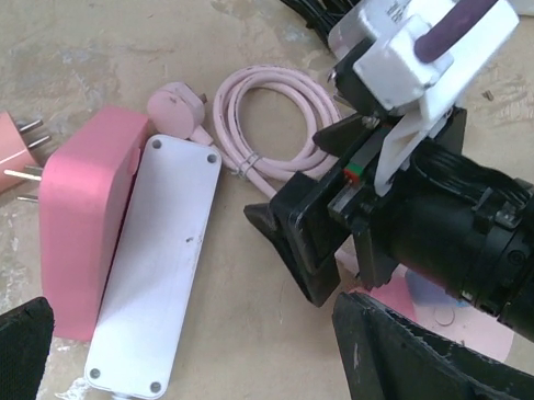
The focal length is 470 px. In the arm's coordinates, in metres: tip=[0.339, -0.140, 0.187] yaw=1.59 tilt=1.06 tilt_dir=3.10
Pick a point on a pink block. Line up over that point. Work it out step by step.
Pink block: at (88, 174)
Spot straight below the gripper: (186, 313)
Offset right in the image ≈ -0.047 m
Offset up in the image ≈ 0.056 m
Image right, in the arm's axes = (cos(yaw), sin(yaw)) = (cos(1.59), sin(1.59)) = (-0.019, 1.000)
Image up, in the arm's axes = (-sin(yaw), cos(yaw)) = (-1.000, -0.019)
Move = offset right · image right + offset up · image up = -0.047 · (-0.019, 1.000) + 0.056 · (-1.000, -0.019) = (-0.055, -0.048) m
Target = tip + move = (0.339, -0.140) + (-0.055, -0.048) = (0.284, -0.188) m
Length of the move = √((-0.055)² + (-0.048)²) = 0.073 m
Lined up already (within 0.02 m)? 0.073 ≥ 0.02, so no
